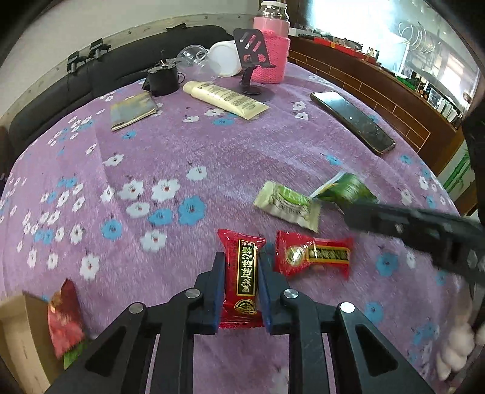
If the camera pans steadily, which direction, left or right, keeps the black phone in view the longest?
Answer:
right
Judging sizes from this photo as if everything were the same distance away, would you underestimate or overestimate the size of the green snack packet located at (275, 198) relative to the black phone?
Answer:
overestimate
